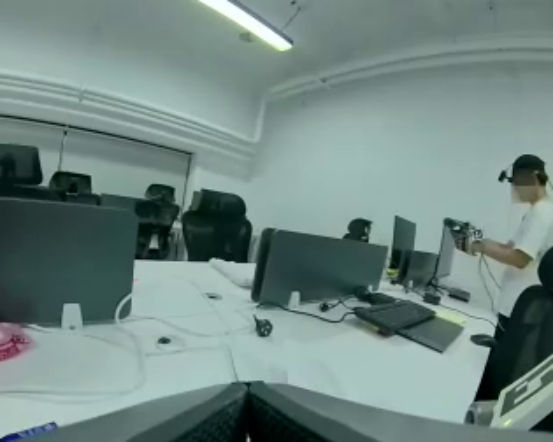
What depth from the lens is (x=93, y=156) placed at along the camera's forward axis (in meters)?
2.917

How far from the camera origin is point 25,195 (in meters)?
0.821

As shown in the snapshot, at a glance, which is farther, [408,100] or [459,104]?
[408,100]

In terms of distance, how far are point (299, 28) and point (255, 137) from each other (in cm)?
149.3

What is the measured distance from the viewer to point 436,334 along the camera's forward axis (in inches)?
30.76

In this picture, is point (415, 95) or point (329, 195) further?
point (329, 195)

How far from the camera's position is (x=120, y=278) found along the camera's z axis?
479mm

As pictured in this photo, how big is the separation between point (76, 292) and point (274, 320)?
1.682ft

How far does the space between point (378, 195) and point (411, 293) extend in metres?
1.482

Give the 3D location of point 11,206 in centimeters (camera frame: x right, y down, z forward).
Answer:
(-44.9, -4.1, 33.0)

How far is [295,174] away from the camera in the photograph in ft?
11.712

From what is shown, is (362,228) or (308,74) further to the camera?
(308,74)

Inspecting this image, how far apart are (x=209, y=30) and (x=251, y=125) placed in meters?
1.427

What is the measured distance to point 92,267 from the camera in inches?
17.25

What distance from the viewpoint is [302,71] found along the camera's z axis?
3580mm

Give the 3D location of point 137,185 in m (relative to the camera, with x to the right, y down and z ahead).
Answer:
(-1.874, -0.529, 3.344)

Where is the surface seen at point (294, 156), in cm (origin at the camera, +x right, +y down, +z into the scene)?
(24.5, -87.9, 364.4)

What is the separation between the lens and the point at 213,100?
11.228 feet

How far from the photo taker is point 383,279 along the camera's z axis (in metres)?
1.612

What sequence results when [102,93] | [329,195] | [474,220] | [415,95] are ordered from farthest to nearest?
[329,195], [415,95], [102,93], [474,220]

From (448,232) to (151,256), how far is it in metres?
2.726

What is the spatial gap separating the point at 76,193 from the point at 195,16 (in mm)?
2418

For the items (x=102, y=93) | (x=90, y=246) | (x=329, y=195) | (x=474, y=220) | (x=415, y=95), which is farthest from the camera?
(x=329, y=195)
